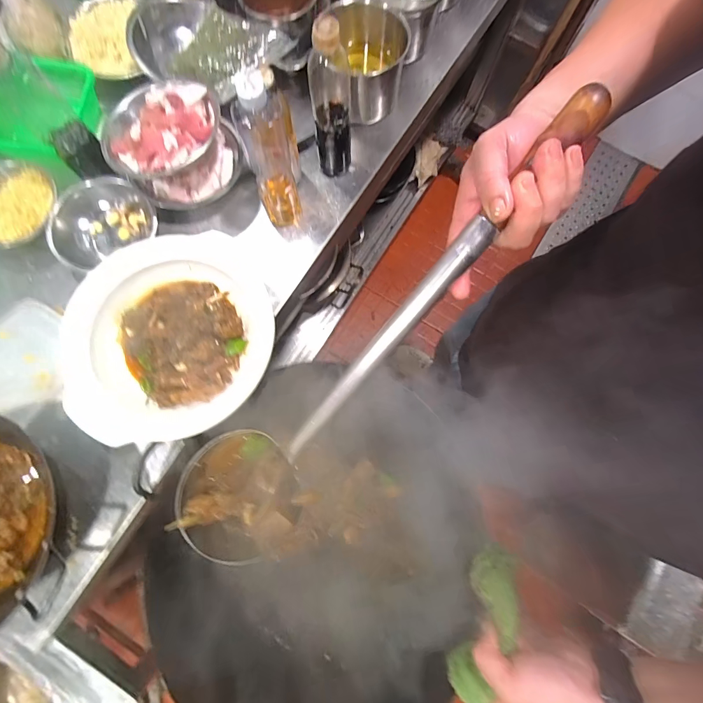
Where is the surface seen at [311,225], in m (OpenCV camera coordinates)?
(-0.069, -0.219, 0.643)

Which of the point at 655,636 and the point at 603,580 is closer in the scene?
the point at 655,636

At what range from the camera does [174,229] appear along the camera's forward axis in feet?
2.076

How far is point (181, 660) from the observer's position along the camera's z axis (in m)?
0.463

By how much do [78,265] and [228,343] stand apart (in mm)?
272

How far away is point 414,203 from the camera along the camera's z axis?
142.4 cm

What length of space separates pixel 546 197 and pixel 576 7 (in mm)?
1307

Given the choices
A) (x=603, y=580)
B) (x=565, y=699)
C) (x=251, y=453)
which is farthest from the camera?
(x=603, y=580)

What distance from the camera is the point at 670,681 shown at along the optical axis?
0.278 m

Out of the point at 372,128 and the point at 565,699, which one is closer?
the point at 565,699

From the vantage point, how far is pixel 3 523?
1.559 feet

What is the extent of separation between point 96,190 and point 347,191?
1.324 feet

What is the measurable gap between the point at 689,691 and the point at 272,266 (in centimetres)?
66.6

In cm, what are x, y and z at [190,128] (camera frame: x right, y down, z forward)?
(-24.1, -33.3, 55.1)

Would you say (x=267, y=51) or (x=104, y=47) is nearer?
(x=267, y=51)

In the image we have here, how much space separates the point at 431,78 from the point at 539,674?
0.912 meters

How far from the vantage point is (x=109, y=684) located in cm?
51.8

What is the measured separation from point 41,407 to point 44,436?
0.147ft

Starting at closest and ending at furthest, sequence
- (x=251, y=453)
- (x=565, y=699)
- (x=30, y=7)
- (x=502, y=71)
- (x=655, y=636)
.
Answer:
(x=565, y=699) < (x=251, y=453) < (x=655, y=636) < (x=30, y=7) < (x=502, y=71)

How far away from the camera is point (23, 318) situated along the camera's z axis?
59.6 centimetres

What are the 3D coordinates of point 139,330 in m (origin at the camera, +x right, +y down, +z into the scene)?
(-0.321, -0.031, 0.557)

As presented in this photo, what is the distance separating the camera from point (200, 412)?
1.738 ft

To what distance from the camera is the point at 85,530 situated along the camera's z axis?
0.524 metres
